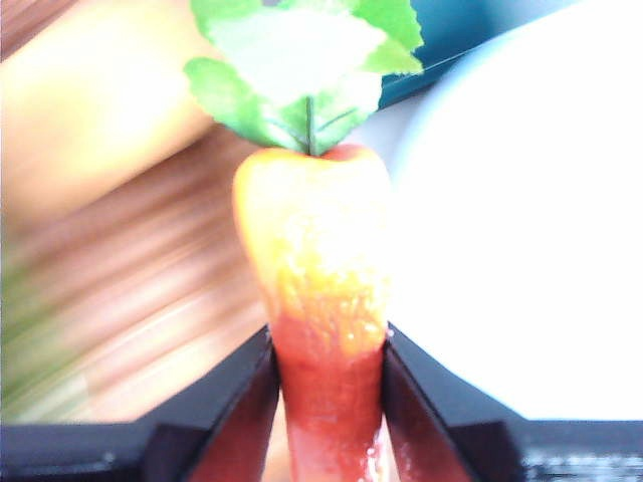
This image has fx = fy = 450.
Prompt: Which one is closer to the lens, the spot at (217, 306) or the spot at (345, 168), in this image?
(a) the spot at (345, 168) (b) the spot at (217, 306)
Response: (a)

Prompt: Depth of the spot at (125, 21) from the viewer?
(a) 20.0 cm (b) 49.5 cm (c) 31.5 cm (d) 77.7 cm
Response: (a)

Prompt: What is the depth value of the spot at (368, 78)?
(a) 16.8 cm (b) 31.3 cm (c) 9.0 cm
Response: (c)

